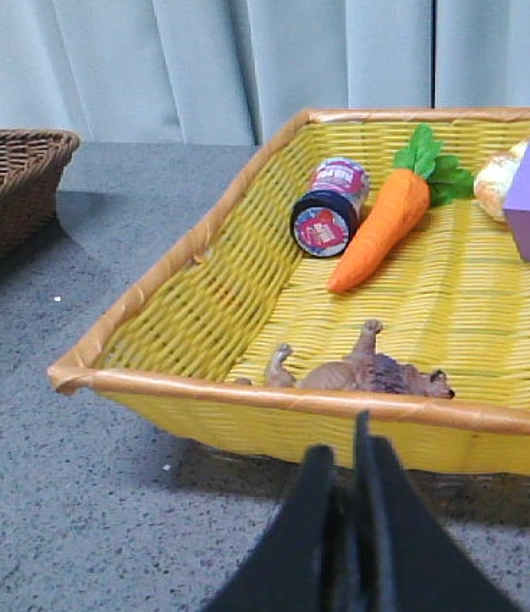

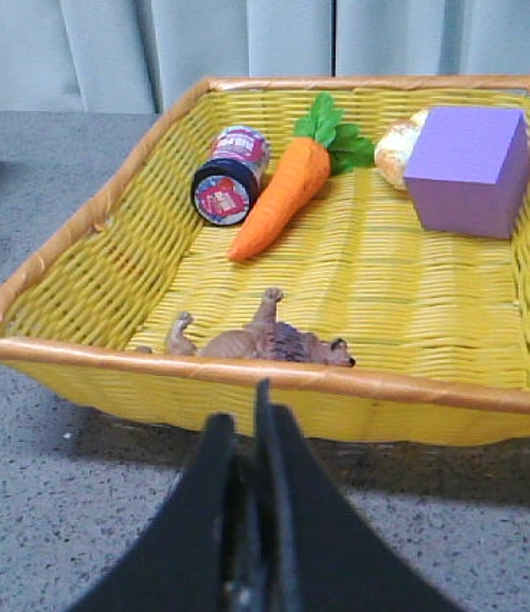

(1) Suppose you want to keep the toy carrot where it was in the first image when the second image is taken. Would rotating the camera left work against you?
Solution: no
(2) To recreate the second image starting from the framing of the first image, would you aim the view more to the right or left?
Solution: right
